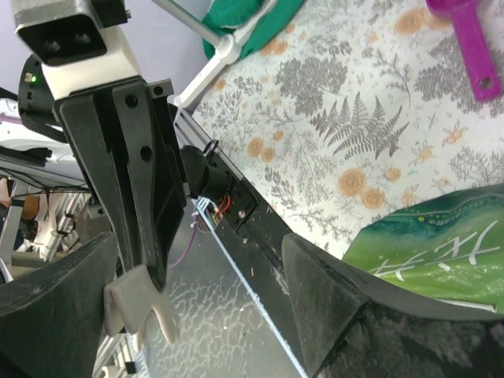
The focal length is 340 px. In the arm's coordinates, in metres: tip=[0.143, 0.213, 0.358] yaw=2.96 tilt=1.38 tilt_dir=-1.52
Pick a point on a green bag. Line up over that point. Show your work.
Green bag: at (448, 247)
Spot straight below the gripper: (460, 290)
Gap right in the picture ≈ 0.042 m (as if seen from straight overhead; perspective puts the point's pixel left of the landing spot)
Gap up in the picture ≈ 0.014 m
Picture right, in the arm's axes = (cos(yaw), sin(yaw)) = (cos(2.96), sin(2.96)) = (-0.984, 0.181)
Picture up, in the arm's axes = (-sin(yaw), cos(yaw)) = (-0.181, -0.984)
Move = gap right × picture right + gap up × picture up = 0.042 × (-0.984, 0.181) + 0.014 × (-0.181, -0.984) = (-0.044, -0.006) m
Goal = tip + move = (0.143, 0.213) + (-0.044, -0.006) = (0.099, 0.207) m
Distance to move = √((-0.044)² + (-0.006)²) = 0.044 m
Lined up before moving (within 0.02 m)? 0.044 ≥ 0.02, so no
